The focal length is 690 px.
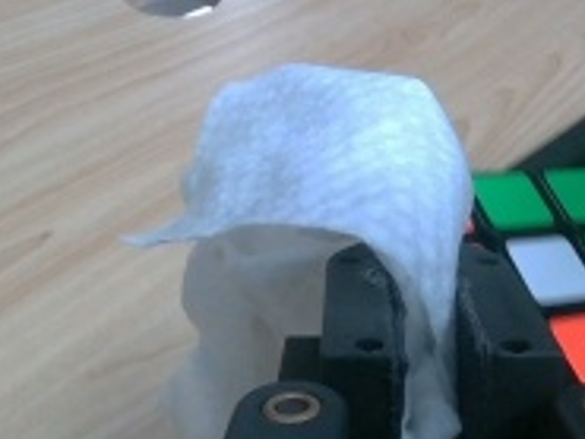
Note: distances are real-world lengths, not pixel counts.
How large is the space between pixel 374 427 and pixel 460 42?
1.005 feet

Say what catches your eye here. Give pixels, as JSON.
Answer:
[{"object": "folded white wipe", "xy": [336, 184]}]

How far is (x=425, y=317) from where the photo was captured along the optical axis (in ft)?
0.279

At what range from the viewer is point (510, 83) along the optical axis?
0.325m

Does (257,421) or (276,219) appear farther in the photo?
(276,219)

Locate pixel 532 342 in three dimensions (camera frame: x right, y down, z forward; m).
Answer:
(0.027, 0.014, 0.074)

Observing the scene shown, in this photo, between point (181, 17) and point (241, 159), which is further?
point (181, 17)

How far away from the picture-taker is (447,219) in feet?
0.297

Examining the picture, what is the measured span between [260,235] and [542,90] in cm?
26.3

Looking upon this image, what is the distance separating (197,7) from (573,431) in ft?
1.118

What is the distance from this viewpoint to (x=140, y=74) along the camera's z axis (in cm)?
31.4

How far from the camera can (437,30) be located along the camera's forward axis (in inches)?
13.99

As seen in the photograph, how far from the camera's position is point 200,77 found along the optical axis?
314mm

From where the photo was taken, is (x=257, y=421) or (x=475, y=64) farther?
(x=475, y=64)

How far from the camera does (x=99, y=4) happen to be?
0.354 meters

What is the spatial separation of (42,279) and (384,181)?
16.9cm

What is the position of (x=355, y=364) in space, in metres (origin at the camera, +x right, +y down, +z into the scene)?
(0.007, 0.016, 0.073)

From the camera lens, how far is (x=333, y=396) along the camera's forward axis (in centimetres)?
6.9
